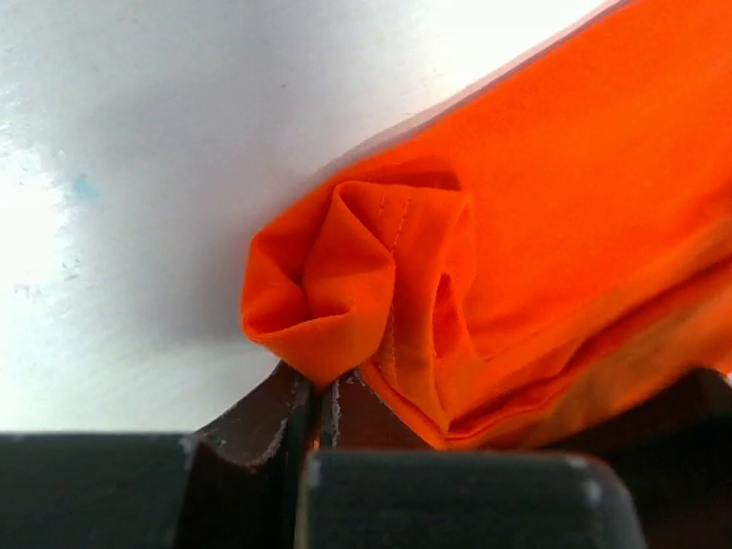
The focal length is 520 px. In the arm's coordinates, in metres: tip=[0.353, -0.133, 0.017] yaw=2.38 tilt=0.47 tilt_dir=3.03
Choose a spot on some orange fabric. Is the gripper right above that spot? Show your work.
Orange fabric: at (530, 263)
Where the gripper would land: (318, 334)
Gap right in the picture ≈ 0.072 m
Gap up in the picture ≈ 0.011 m
Picture right, in the arm's axes = (cos(yaw), sin(yaw)) = (cos(2.38), sin(2.38)) = (-0.724, 0.690)
Picture up, in the arm's axes = (-sin(yaw), cos(yaw)) = (-0.690, -0.724)
Move = gap right × picture right + gap up × picture up = 0.072 × (-0.724, 0.690) + 0.011 × (-0.690, -0.724) = (-0.060, 0.042) m
Goal = tip + move = (0.353, -0.133) + (-0.060, 0.042) = (0.293, -0.091) m
Distance to move = √((-0.060)² + 0.042²) = 0.073 m
Lined up (within 0.02 m)? 0.073 ≥ 0.02, so no
